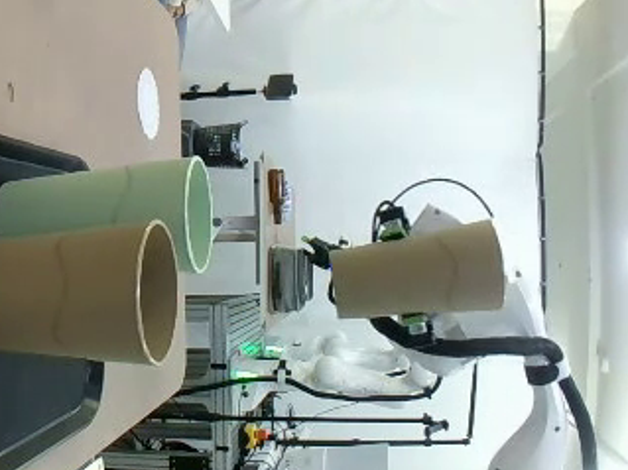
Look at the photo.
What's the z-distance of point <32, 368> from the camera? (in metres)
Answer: 0.56
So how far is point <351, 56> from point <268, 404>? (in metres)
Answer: 1.55
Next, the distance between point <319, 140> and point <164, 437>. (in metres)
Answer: 1.46
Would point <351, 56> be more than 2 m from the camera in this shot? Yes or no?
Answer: yes
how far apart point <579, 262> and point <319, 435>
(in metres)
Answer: 2.11
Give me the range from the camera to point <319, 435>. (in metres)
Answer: 2.60
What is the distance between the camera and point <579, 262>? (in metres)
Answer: 3.94
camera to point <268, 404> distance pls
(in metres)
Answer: 2.33
